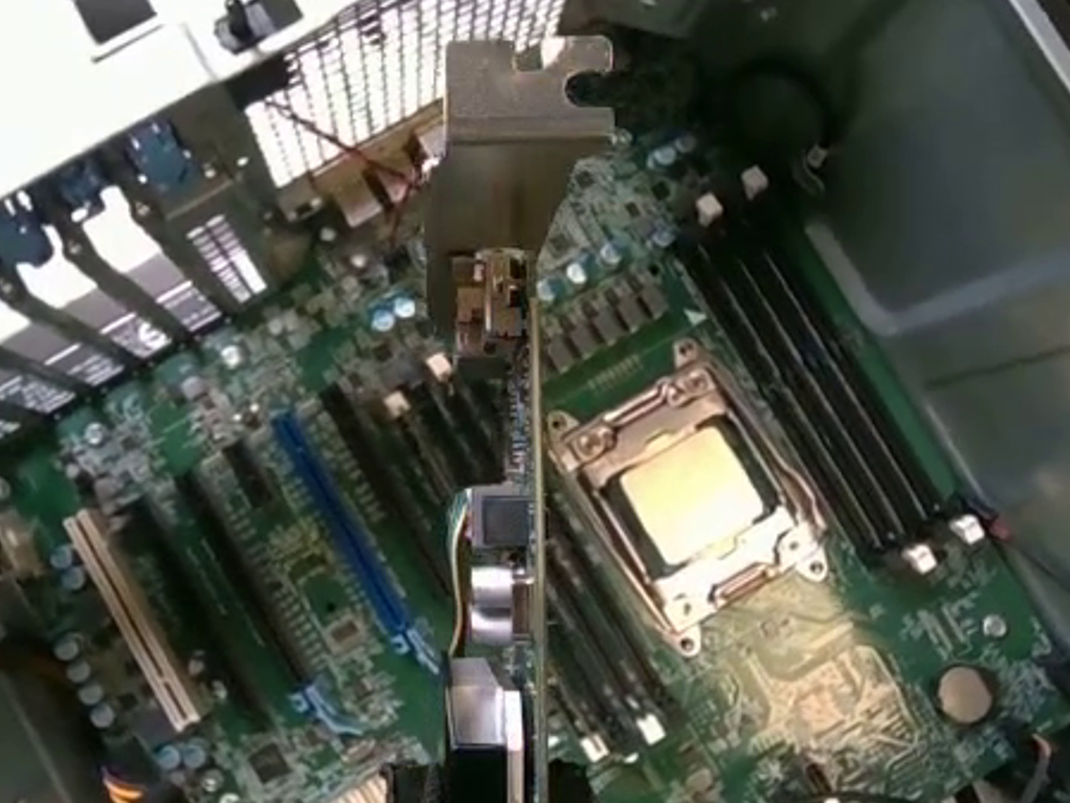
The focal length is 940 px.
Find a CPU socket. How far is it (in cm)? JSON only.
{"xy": [687, 484], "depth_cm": 34.2}
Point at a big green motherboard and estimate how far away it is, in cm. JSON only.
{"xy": [275, 480], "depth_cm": 35.0}
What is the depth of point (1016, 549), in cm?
33.9
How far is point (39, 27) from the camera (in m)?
0.387
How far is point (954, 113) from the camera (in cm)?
24.7
